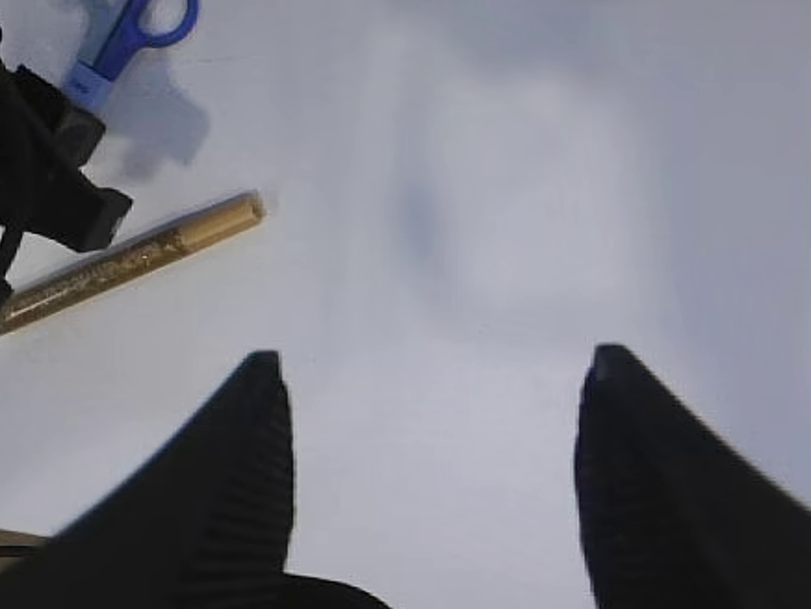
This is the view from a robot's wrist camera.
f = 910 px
Q1. aim check on the scissors at (136, 10), tolerance 0.049 m
A. Yes
B. No
A1. B.

Q2. Given the gripper's current pointing direction, how far ahead of the fingertips is the scissors at (136, 10)?
A. 0.283 m
B. 0.155 m
A2. A.

